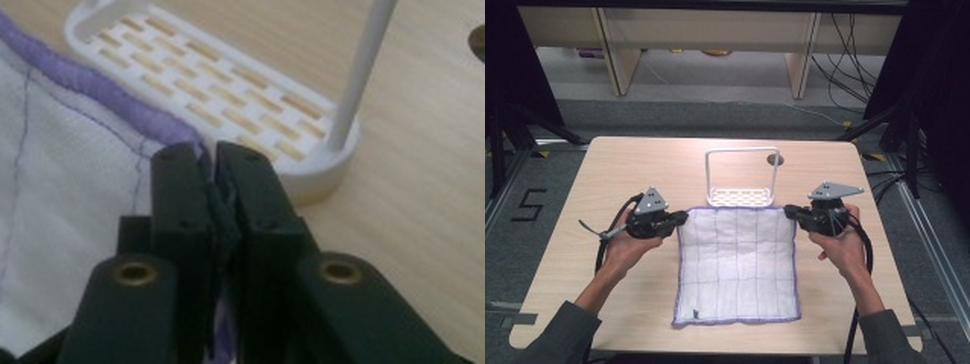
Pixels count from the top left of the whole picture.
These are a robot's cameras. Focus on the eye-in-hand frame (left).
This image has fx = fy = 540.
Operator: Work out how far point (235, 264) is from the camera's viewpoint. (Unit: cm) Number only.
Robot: 8.6
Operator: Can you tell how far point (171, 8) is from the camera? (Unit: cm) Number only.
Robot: 32.7
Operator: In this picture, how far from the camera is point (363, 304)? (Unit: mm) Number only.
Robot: 69
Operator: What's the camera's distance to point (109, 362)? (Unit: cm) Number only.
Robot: 5.5
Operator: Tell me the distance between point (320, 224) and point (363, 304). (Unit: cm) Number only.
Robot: 17.6
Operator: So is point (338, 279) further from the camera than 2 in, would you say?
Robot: yes
